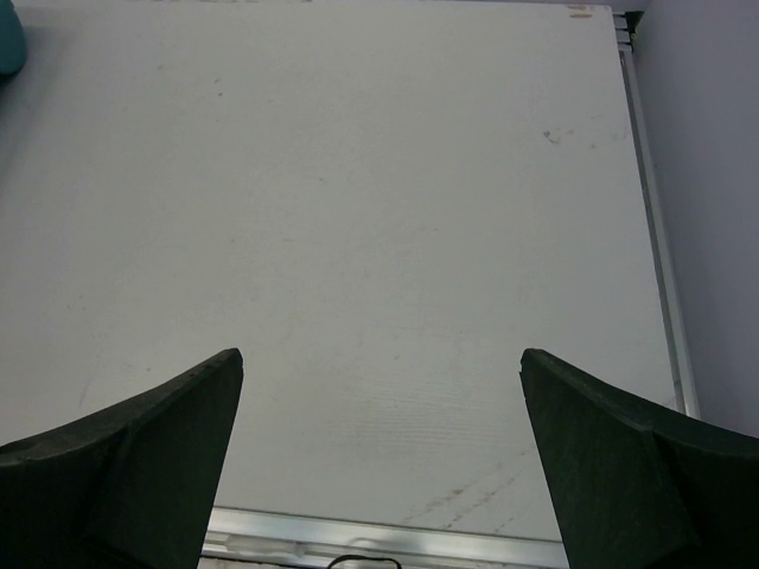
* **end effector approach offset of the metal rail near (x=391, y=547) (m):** 0.016
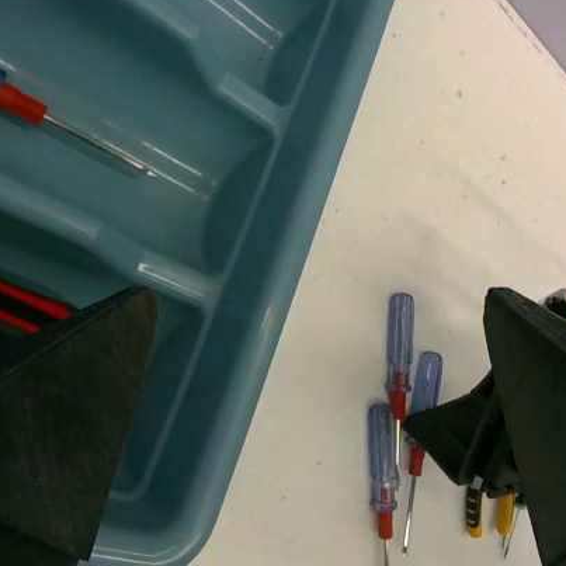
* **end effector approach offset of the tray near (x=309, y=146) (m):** 0.164
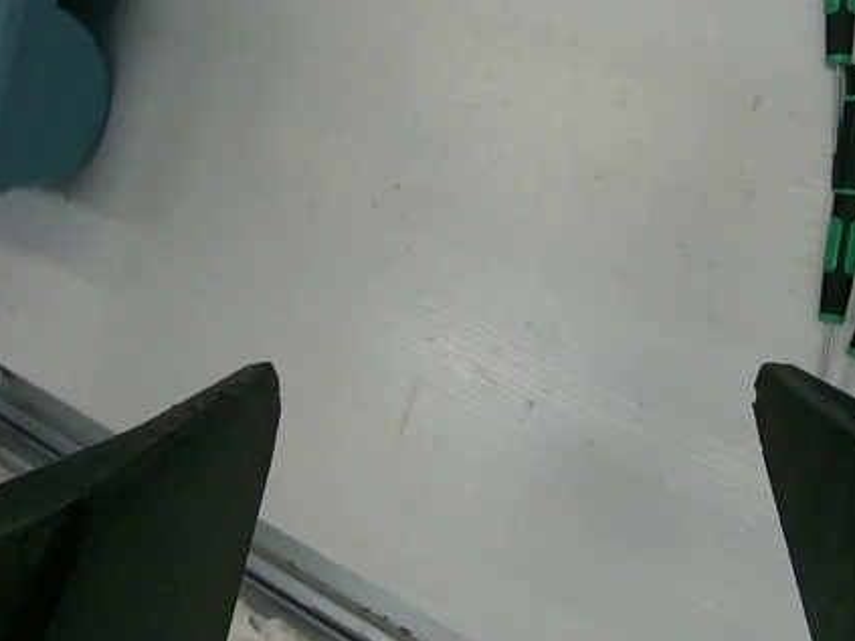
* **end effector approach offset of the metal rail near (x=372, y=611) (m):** 0.048
